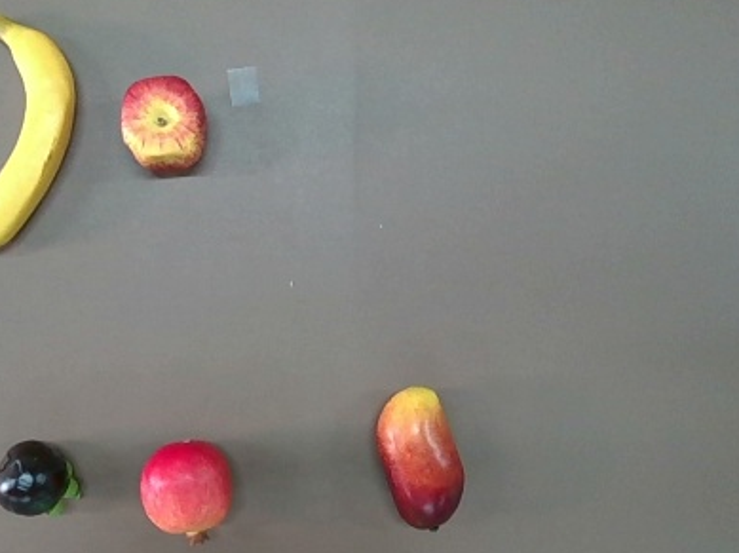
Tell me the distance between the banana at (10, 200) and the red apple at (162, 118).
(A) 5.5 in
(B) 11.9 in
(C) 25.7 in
A

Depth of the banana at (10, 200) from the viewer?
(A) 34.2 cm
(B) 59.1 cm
B

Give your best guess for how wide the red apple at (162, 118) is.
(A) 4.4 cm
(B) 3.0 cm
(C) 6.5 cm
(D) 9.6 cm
C

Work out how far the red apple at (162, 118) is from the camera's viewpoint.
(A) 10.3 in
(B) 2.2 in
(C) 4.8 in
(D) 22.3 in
D

